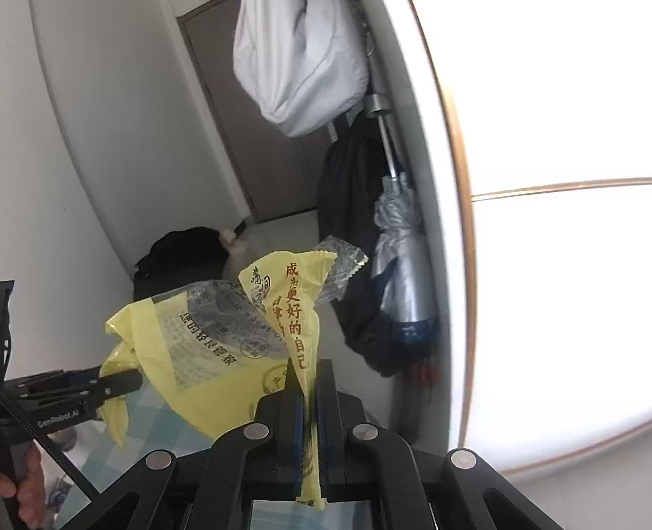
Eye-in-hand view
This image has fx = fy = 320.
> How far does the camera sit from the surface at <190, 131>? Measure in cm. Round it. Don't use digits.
Two hundred three centimetres
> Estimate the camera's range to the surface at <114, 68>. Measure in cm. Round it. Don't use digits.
One hundred twenty-eight centimetres
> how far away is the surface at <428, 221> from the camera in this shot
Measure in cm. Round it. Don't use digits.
Thirty-five centimetres
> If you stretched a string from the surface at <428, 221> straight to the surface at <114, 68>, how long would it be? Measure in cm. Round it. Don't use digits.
One hundred ninety-seven centimetres
